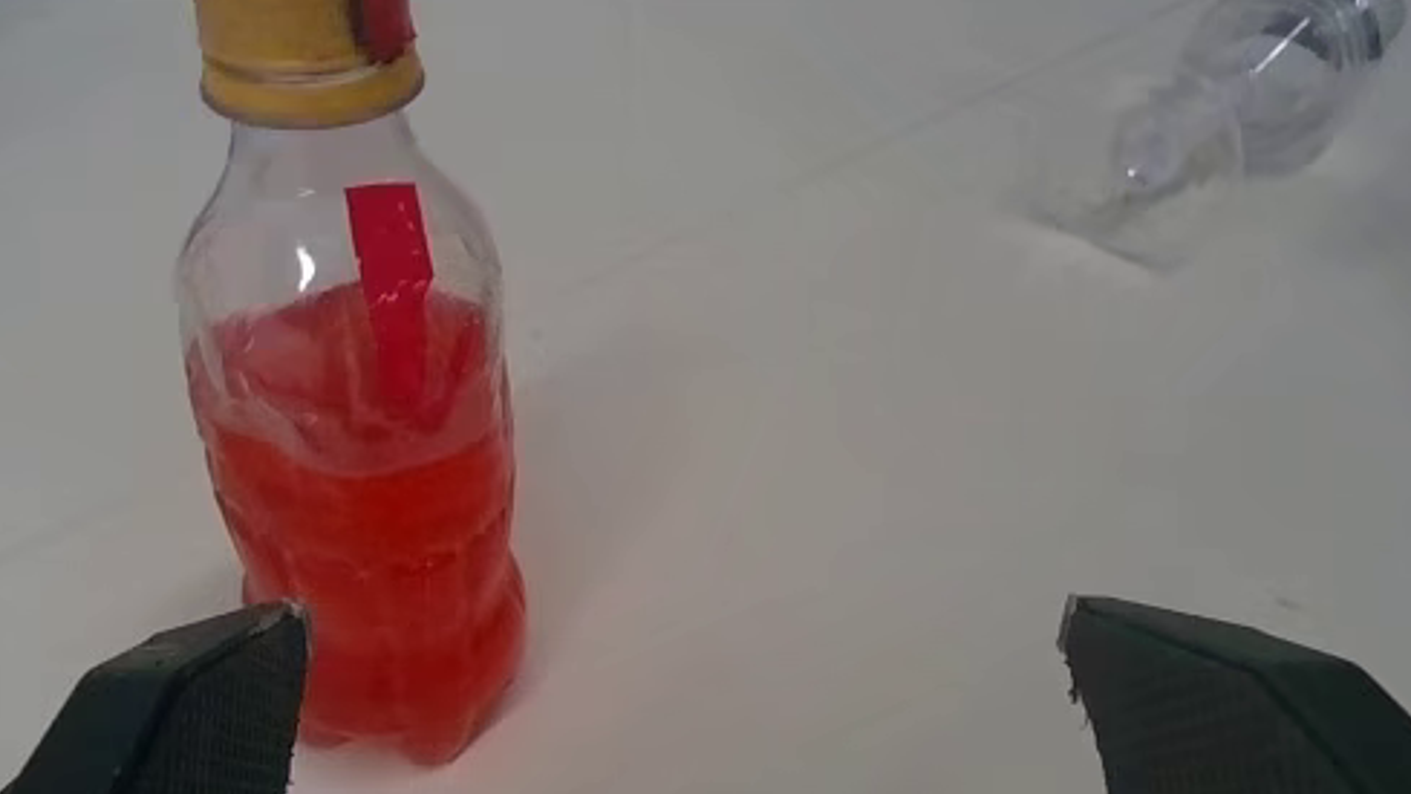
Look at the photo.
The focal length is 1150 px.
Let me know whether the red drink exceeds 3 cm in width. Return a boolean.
True
